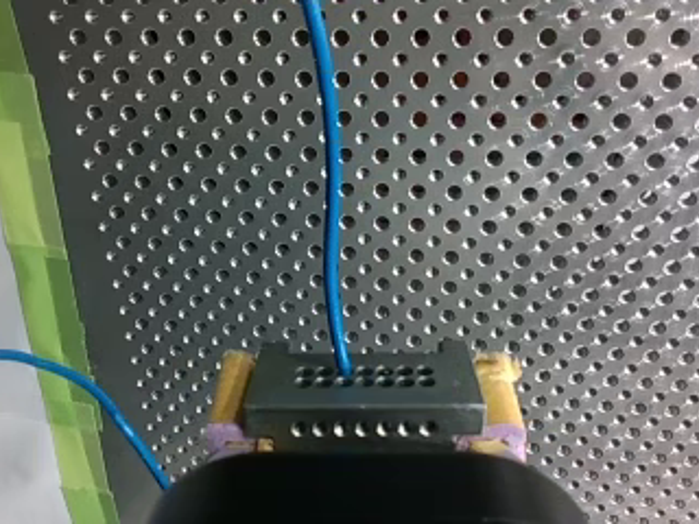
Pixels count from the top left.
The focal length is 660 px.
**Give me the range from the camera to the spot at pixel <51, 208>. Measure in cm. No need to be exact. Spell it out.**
forty-one centimetres

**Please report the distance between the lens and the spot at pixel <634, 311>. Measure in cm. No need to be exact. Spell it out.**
thirty-eight centimetres

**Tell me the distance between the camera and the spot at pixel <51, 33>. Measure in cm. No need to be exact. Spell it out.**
thirty-five centimetres

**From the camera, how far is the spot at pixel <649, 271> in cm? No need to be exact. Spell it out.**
thirty-six centimetres

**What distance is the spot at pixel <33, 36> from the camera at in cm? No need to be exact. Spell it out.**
thirty-six centimetres

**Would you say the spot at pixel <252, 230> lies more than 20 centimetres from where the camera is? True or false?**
true

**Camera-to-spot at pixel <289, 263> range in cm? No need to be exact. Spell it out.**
forty centimetres

